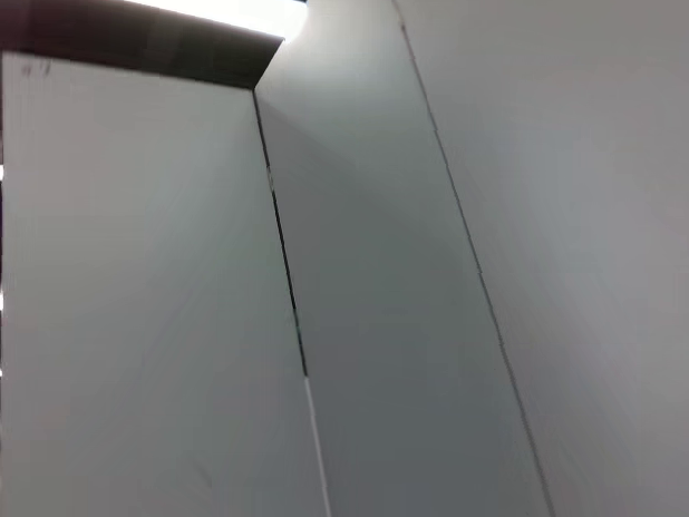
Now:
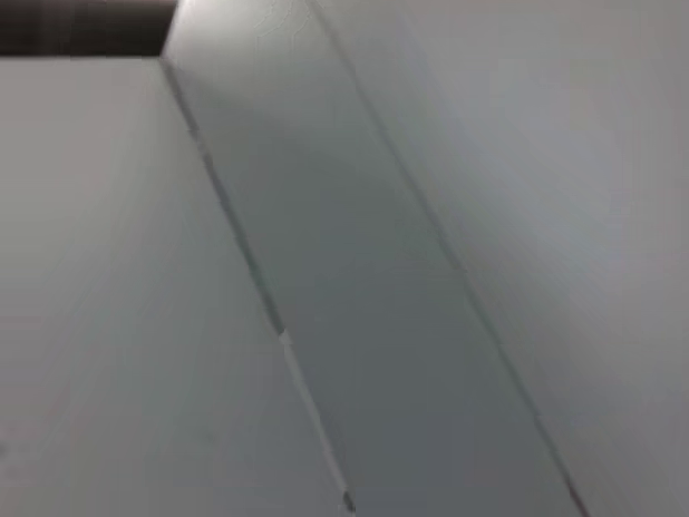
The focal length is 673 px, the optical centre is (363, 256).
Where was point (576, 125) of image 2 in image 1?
[672, 220]
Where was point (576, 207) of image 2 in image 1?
[657, 307]
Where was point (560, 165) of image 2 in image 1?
[646, 259]
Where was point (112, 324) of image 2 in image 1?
[153, 329]
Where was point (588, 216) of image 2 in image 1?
[668, 319]
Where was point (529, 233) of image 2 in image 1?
[598, 324]
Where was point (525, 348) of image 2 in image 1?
[573, 445]
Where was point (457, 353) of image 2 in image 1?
[497, 434]
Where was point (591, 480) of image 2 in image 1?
out of view
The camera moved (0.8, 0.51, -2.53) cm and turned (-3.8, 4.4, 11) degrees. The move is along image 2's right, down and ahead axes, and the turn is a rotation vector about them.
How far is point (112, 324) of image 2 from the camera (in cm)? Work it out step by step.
In image 1: (153, 329)
Lens distortion: small
Without the rotation = (153, 329) rotated by (3.8, -4.4, -11) degrees = (111, 330)
Parallax in y = 330 − 324 = 6 px, too small to triangulate
Depth ≈ 93.1 cm
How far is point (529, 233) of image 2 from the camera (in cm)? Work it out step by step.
In image 1: (598, 324)
Lens distortion: small
Without the rotation = (598, 324) rotated by (3.8, -4.4, -11) degrees = (545, 238)
Parallax in x = 545 − 529 = 16 px
Pixels from centre = 545 − 363 = 182 px
Depth = (focal length × move right − pixels from centre × move ahead) / parallax = (673 × 0.8 − 182 × (-2.53)) / 16 = (538.4 − (-460.46)) / 16 = 998.86 / 16 = 62.4 cm
